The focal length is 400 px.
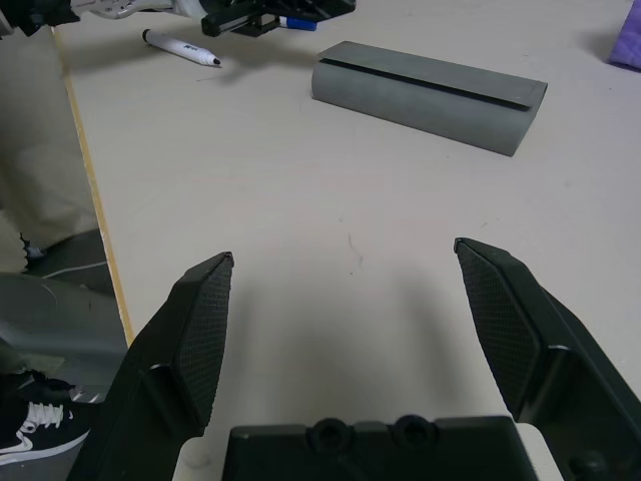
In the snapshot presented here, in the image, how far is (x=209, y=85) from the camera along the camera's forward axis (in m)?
0.33

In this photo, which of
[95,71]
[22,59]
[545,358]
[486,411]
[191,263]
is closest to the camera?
[545,358]

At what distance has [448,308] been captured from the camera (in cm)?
18.7

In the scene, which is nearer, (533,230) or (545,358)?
(545,358)

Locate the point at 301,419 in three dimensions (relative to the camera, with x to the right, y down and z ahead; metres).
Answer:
(-0.005, 0.069, 0.152)

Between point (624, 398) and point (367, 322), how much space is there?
11.9 cm

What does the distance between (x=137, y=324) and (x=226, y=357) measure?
0.04m

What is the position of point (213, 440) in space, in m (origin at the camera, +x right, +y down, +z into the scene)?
(-0.038, 0.075, 0.146)

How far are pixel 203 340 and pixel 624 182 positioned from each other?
0.28 metres

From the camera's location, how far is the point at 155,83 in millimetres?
331

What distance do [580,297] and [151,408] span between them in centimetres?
20.0

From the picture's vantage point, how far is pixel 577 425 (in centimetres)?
7.5

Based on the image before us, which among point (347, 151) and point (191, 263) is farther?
point (347, 151)

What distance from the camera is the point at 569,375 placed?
7.6cm

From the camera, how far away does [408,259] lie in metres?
0.21

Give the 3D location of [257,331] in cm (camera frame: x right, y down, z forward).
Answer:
(-2.6, 4.1, 17.7)

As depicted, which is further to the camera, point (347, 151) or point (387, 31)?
point (387, 31)

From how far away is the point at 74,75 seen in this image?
0.34 meters

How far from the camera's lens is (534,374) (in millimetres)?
80

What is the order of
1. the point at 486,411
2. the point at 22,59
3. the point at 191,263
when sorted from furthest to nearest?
the point at 22,59, the point at 191,263, the point at 486,411

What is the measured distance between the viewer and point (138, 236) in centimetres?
21.3

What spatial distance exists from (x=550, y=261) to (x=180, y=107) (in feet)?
0.90

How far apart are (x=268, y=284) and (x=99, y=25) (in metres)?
0.41
